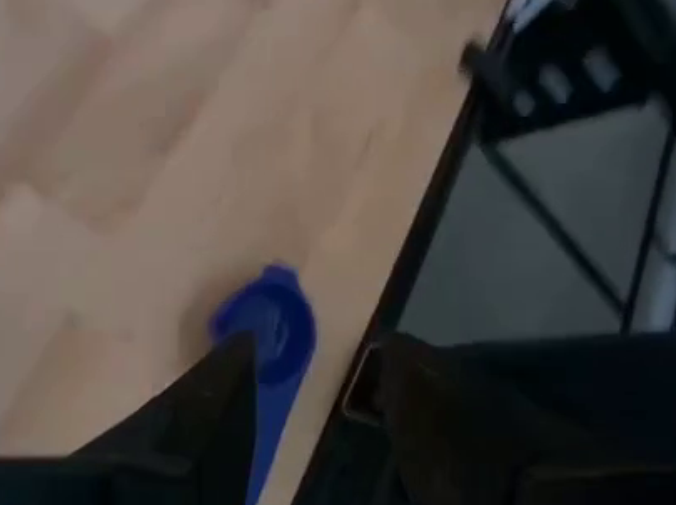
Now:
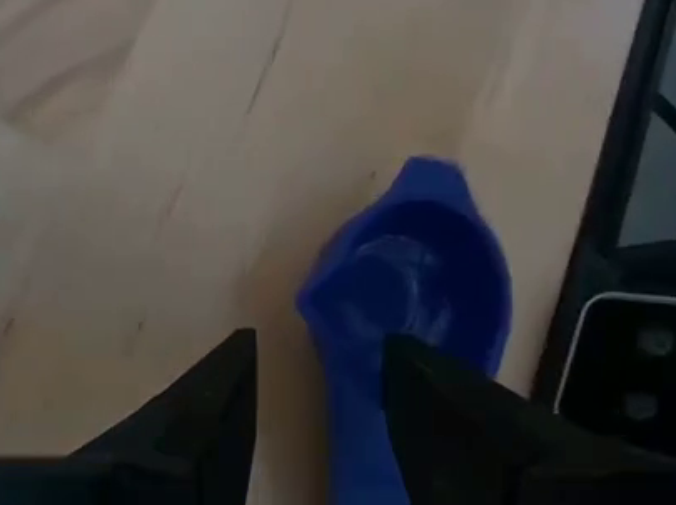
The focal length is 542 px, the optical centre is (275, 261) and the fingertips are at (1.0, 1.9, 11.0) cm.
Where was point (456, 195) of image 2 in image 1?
[292, 282]
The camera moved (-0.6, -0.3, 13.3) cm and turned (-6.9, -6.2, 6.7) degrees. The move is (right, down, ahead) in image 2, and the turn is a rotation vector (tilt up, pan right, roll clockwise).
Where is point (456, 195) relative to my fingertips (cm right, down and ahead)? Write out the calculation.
Match in image 1: (292, 282)
Lens distortion: small
Without the rotation = (292, 282) rotated by (6.9, 6.2, -6.7) degrees = (350, 211)
Disparity in x = 350 − 456 = -106 px
Pixels from centre = 350 − 275 = 75 px
Depth = (focal length × move right − pixels from centre × move ahead) ÷ disparity = (542 × (-0.6) − 75 × 13.3) ÷ (-106) = (-325.2 − 997.5) ÷ (-106) = -1322.7 ÷ (-106) = 12.5 cm
Right of the camera = (x − centre x) × depth ÷ focal length = (456 − 275) × 12.5 ÷ 542 = 4.2 cm
Down from the camera = (y − centre y) × depth ÷ focal length = (195 − 261) × 12.5 ÷ 542 = -1.5 cm
Offset = (right, down, depth) − fingertips = (4.2, -1.5, 12.5) − (1.0, 1.9, 11.0) = (3.2, -3.4, 1.5) cm
If I closed now, would that point be between the fingertips? no
